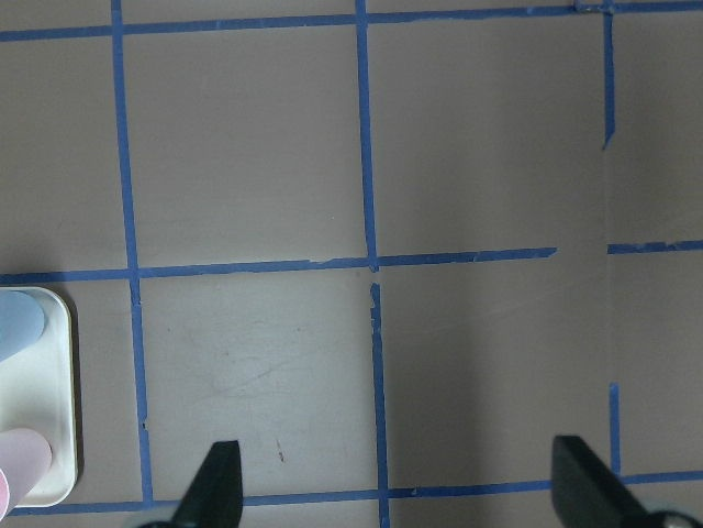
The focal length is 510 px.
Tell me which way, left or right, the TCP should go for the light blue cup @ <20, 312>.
left
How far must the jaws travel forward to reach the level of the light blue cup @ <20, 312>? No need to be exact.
30 centimeters
